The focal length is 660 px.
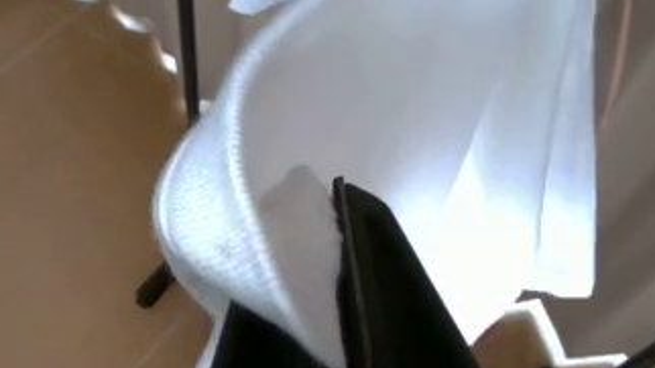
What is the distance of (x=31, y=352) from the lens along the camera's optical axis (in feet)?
4.282

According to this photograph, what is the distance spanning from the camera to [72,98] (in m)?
1.688

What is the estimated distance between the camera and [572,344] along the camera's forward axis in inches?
53.46

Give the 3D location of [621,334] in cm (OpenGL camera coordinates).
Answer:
(54.2, -28.1, -125.5)

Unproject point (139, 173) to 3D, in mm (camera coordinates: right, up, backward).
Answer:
(-453, 24, -1576)

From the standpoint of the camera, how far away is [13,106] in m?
1.653

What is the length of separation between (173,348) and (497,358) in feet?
2.208

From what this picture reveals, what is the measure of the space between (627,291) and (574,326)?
20.7 centimetres

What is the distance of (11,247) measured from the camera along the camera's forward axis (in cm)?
143.6

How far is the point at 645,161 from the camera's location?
1007mm

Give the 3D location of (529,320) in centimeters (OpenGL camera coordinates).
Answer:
(43.2, -29.5, -144.6)

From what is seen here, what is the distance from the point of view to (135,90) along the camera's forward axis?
5.641 feet

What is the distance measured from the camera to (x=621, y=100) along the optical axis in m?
0.900

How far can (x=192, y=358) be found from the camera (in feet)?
4.364
